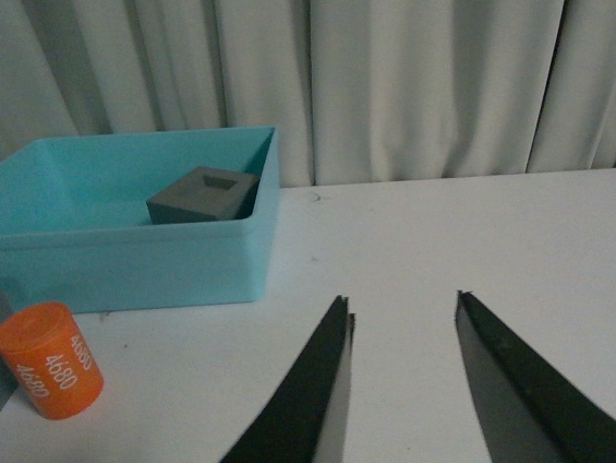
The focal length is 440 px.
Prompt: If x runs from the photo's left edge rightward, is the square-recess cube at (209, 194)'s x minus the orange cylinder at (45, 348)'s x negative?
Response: No

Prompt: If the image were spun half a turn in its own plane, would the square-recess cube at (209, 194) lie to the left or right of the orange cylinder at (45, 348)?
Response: Left

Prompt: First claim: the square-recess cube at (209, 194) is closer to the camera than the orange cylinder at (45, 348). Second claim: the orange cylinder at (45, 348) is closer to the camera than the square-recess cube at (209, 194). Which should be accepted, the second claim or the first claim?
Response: The second claim

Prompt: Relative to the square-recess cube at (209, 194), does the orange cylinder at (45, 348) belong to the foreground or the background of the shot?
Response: The foreground

